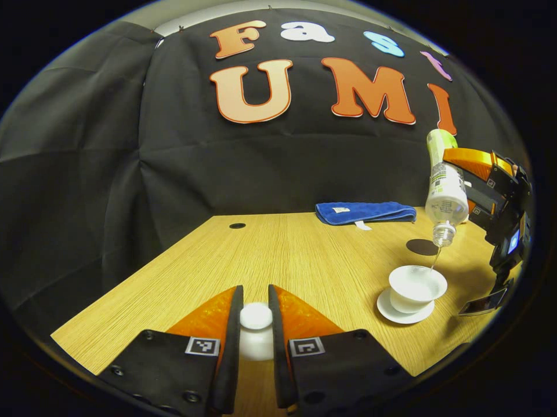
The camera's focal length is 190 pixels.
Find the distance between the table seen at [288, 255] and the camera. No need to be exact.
42 cm.

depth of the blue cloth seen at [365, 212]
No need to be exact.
62 cm.

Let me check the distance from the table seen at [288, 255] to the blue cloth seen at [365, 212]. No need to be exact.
37 cm.

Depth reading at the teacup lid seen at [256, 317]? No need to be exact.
10 cm.

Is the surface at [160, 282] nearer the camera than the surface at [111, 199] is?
Yes.

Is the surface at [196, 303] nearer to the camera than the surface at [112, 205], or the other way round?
The surface at [196, 303].

